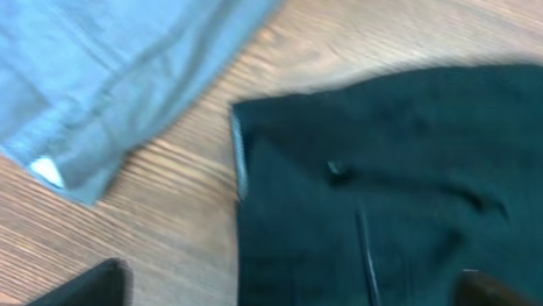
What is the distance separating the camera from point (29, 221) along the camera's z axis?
324 millimetres

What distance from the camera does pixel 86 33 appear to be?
260 mm

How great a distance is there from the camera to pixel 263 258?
313mm

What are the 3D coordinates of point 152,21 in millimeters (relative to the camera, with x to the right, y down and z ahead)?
(-80, -89, 259)

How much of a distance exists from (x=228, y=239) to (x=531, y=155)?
27.0 cm

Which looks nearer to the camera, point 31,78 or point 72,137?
point 72,137

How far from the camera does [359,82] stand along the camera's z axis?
32.4 centimetres

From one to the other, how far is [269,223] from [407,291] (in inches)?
4.98

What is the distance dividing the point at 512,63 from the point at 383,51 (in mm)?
116

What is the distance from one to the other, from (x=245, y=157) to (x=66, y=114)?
13.6 cm

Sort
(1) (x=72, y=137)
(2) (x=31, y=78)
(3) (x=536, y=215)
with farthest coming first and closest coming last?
(3) (x=536, y=215) > (2) (x=31, y=78) > (1) (x=72, y=137)

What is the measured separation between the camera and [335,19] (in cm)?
33.1

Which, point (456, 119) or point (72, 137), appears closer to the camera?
point (72, 137)

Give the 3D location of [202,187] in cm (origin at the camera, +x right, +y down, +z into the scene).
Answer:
(-5.7, 2.9, 32.1)

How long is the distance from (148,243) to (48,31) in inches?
6.90

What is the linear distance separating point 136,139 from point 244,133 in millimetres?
92

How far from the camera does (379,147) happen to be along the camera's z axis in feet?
1.044

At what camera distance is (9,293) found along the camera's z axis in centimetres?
31.9

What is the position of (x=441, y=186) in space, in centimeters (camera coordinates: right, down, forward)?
(14.4, 2.9, 31.3)

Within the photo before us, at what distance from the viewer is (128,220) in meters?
0.321

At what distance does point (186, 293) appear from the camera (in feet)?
1.028

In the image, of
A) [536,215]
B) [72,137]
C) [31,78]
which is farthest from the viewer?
[536,215]

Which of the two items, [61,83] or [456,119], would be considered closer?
[61,83]
